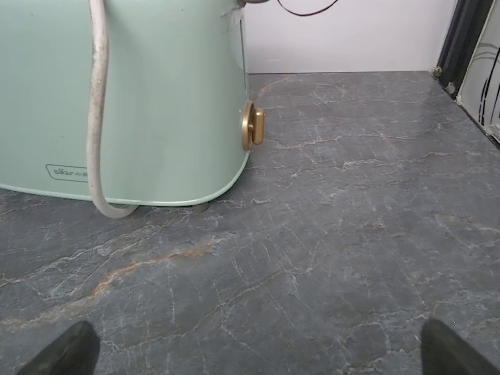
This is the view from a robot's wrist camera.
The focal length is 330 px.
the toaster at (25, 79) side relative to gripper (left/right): left
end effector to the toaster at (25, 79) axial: 13.6cm
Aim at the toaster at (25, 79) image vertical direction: up
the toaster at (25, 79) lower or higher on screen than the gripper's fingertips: higher
